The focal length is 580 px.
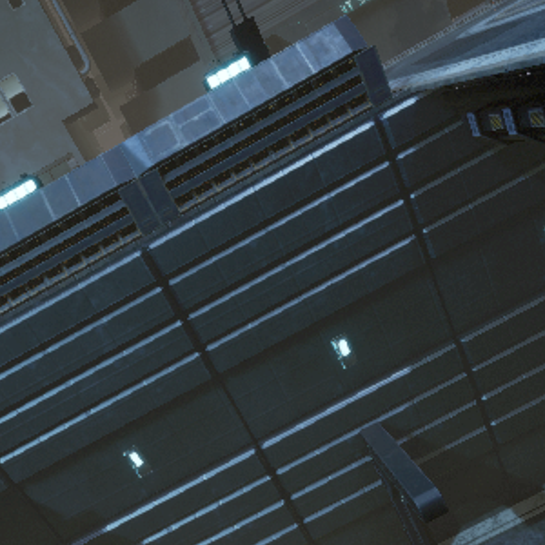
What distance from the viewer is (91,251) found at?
45.4 feet

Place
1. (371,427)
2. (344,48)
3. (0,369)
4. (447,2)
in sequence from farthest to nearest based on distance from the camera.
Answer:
(447,2), (371,427), (344,48), (0,369)

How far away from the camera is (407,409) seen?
15.7 meters

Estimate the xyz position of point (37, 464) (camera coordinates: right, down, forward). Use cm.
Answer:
(-601, 487, 1376)

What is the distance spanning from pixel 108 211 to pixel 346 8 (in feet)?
49.8

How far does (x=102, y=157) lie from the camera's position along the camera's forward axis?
13.9 metres

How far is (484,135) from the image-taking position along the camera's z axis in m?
13.8

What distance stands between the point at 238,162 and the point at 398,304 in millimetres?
5345

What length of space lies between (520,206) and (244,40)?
26.0 feet

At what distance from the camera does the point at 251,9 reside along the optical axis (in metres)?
23.8

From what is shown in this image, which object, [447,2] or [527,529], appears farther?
[447,2]

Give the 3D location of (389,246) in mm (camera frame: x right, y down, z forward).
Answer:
(2810, -505, 14881)

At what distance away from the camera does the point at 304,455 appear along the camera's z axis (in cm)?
1545

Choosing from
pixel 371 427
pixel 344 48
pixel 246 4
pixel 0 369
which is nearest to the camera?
pixel 0 369

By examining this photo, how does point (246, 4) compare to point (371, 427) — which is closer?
point (371, 427)

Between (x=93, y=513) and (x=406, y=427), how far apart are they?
29.2 feet

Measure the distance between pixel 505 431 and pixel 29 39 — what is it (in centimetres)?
2189

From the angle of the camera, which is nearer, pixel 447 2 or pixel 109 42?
pixel 109 42

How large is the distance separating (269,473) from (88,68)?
57.8 feet

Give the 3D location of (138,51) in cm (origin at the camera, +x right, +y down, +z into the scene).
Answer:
(-565, -882, 2598)

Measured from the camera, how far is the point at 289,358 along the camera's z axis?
49.0 ft

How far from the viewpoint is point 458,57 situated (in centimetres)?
1533

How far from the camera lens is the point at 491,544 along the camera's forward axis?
16.2 meters
